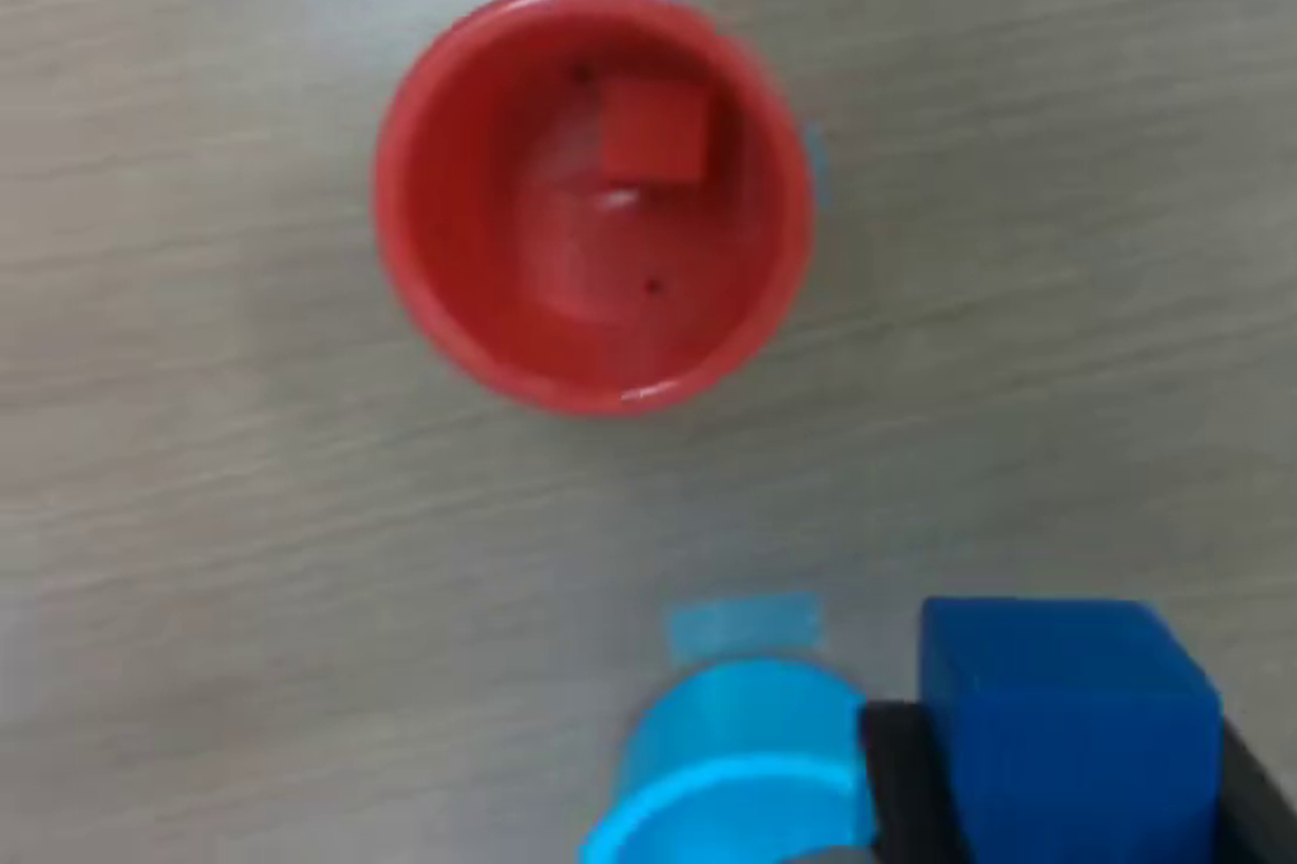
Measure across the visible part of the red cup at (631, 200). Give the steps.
True span ≈ 9.4 cm
Edges: (375, 200), (810, 200)
Apparent span = 810 − 375 = 435 px
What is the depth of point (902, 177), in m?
0.39
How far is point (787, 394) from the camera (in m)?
0.40
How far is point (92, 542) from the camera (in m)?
0.40
